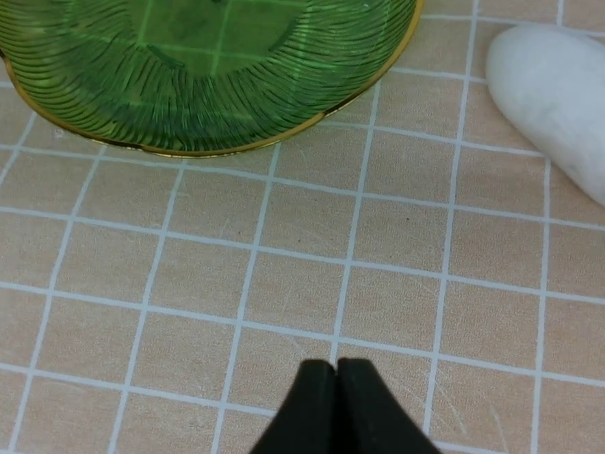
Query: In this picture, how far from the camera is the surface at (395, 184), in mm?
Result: 336
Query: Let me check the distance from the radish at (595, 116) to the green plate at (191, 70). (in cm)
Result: 22.2
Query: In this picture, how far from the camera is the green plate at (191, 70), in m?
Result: 0.370
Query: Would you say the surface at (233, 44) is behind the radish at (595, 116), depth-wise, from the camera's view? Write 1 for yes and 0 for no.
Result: 1
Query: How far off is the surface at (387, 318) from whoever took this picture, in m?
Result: 0.313
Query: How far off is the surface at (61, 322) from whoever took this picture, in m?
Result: 0.318
